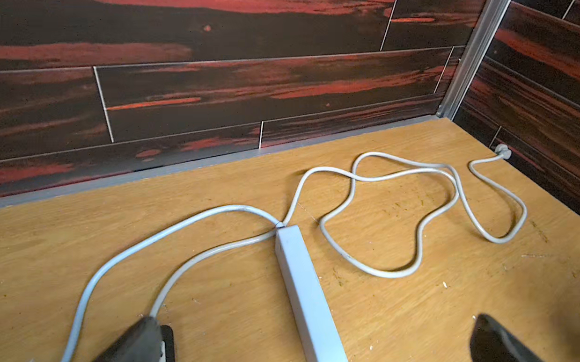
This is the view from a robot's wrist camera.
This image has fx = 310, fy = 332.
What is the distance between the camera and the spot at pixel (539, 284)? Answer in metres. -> 0.427
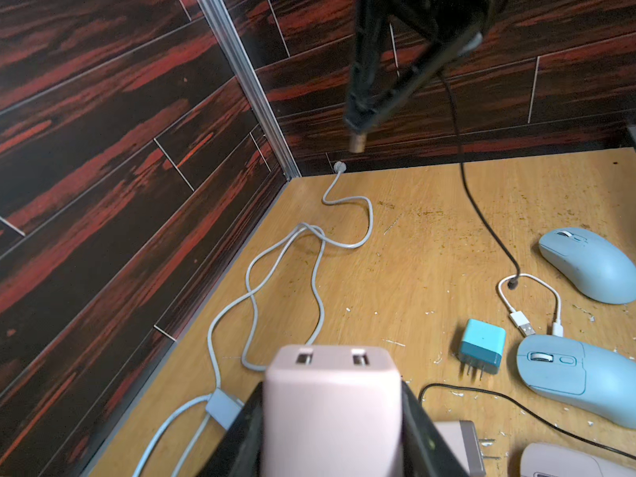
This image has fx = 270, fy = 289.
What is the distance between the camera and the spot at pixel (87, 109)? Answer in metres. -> 0.404
